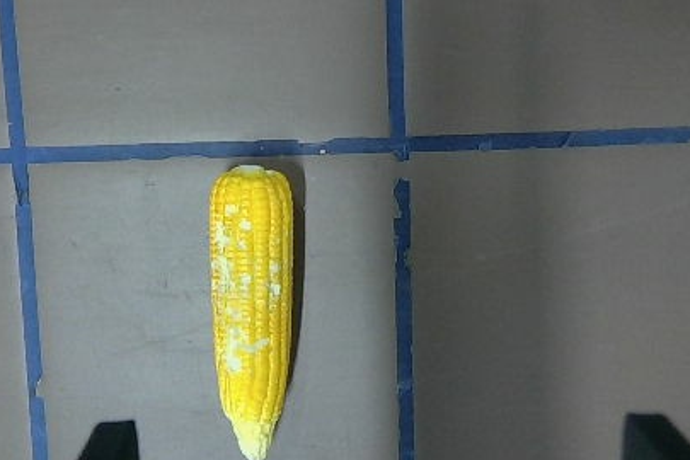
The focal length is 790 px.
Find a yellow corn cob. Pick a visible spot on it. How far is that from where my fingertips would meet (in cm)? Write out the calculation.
Where the fingertips would meet: pixel (374, 436), depth ≈ 16.0 cm
Yellow corn cob: pixel (249, 196), depth ≈ 44.8 cm
Ahead = object depth - fingertip depth = 44.8 - 16.0 = 28.8 cm
Right of the fingertips ≈ -4.8 cm
Down from the fingertips ≈ -3.3 cm
Total distance = √(ahead² + right² + down²) = √(28.8² + (-4.8)² + (-3.3)²) = 29.4 cm
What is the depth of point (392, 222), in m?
0.495
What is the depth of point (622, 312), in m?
0.497
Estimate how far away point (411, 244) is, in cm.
49.6
